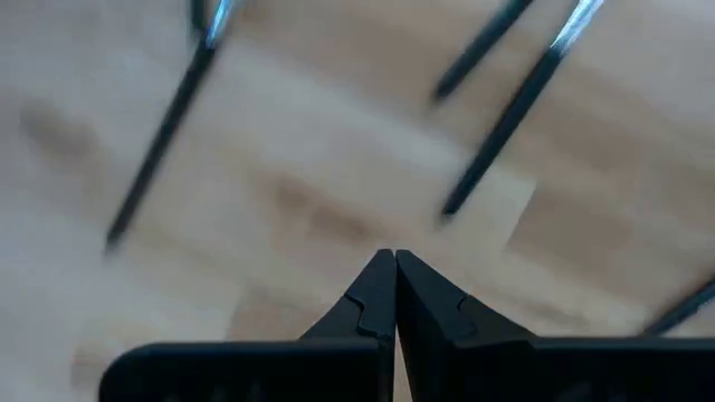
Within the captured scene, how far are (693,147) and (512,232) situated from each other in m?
0.088

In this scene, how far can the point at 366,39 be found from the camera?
0.149 metres

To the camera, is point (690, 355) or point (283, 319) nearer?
point (690, 355)

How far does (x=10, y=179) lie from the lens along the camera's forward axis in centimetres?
15.5

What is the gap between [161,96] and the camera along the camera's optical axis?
5.95 inches

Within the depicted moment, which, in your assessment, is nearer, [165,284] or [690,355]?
[690,355]

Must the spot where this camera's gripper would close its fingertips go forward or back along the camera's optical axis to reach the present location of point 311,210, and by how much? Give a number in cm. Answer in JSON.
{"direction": "forward", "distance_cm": 5.0}

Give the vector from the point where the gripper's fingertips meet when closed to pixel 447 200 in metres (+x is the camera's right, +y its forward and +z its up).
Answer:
(0.026, 0.051, 0.019)

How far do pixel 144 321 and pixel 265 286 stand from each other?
0.059 meters

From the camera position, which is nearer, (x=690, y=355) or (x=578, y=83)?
(x=690, y=355)

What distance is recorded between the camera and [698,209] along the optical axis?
0.536ft

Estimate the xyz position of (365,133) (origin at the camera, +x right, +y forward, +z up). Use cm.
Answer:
(0.0, 15.5, 2.9)

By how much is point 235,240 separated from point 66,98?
92mm

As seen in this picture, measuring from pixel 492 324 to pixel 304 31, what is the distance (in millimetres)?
134

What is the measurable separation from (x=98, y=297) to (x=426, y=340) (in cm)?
16.3

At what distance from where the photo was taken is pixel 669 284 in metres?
0.168

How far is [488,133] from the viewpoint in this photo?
0.156 metres

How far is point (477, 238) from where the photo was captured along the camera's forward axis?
0.163 metres

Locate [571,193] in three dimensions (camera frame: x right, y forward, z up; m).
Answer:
(0.092, 0.161, 0.004)

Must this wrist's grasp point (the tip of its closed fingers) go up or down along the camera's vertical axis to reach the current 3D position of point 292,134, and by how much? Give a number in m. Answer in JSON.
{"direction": "up", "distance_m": 0.047}

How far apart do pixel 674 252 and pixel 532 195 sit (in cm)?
7.4

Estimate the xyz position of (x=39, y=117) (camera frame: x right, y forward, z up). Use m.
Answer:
(-0.138, 0.151, 0.036)

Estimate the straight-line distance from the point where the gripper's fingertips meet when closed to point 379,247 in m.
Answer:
0.054

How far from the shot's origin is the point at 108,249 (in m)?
0.160

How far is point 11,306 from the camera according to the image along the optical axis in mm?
163
